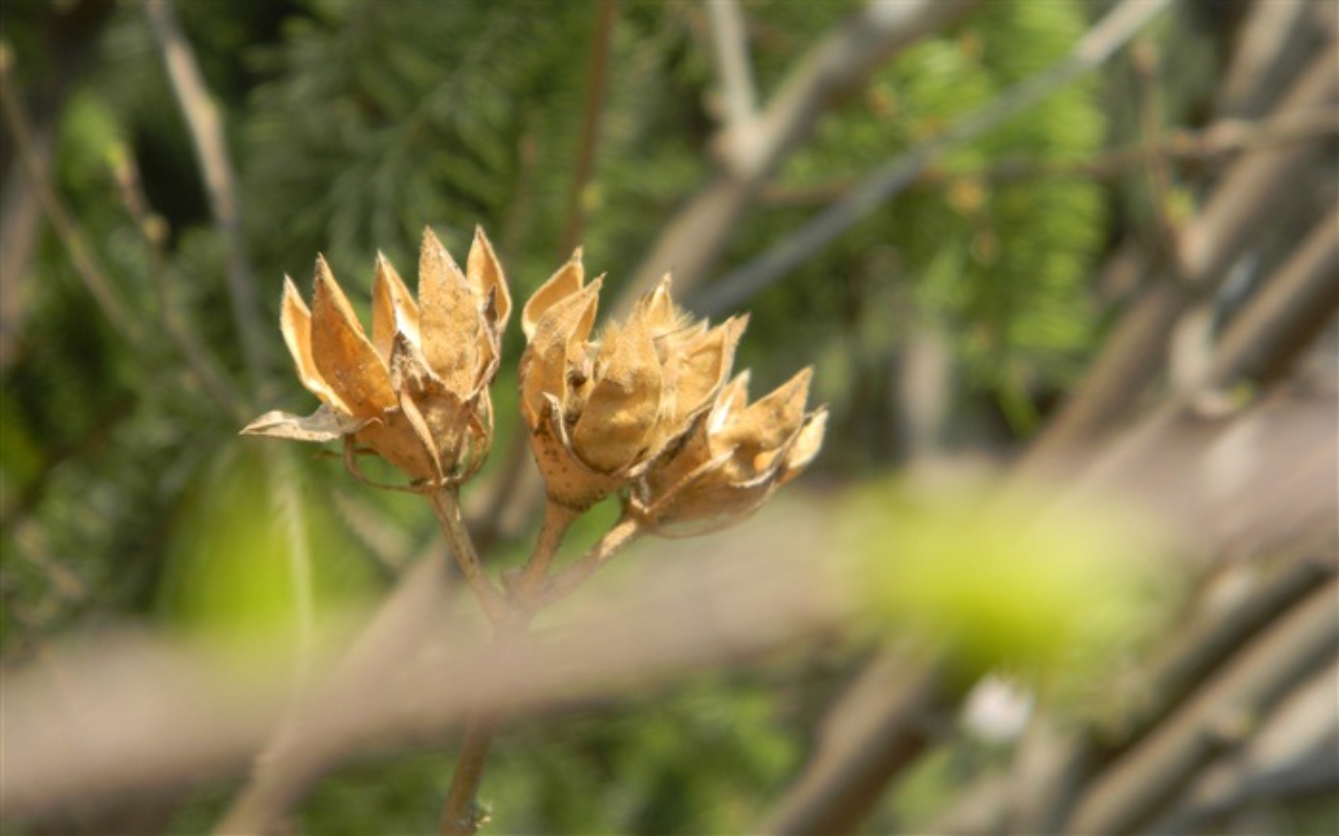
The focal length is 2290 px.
[request] Next: overall length of the thin green stem at (544, 550). Measure in centimetres. No need to be exact.
[reply] 1
[request] If I'm looking through this camera, how far away is the thin green stem at (544, 550)? Measure in centimetres. No need to be exact.
[reply] 22
